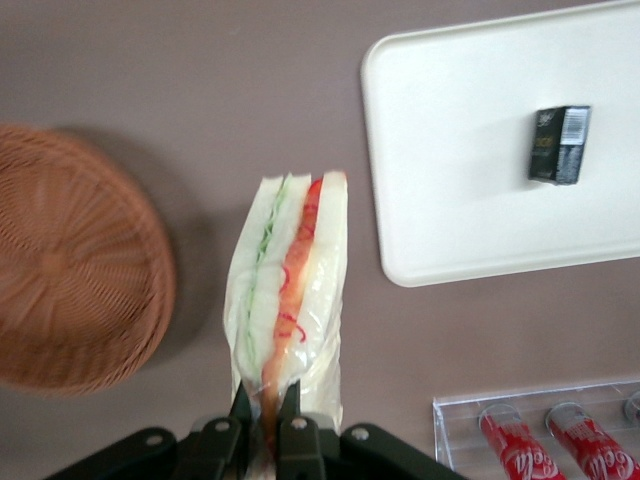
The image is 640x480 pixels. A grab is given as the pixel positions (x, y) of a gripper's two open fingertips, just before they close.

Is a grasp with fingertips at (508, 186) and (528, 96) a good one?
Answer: No

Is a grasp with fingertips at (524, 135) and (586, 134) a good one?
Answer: Yes

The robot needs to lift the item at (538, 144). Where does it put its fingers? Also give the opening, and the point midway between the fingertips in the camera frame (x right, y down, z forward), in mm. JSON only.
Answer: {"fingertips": [[517, 146], [587, 157]], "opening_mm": 74, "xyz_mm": [234, -95, 392]}

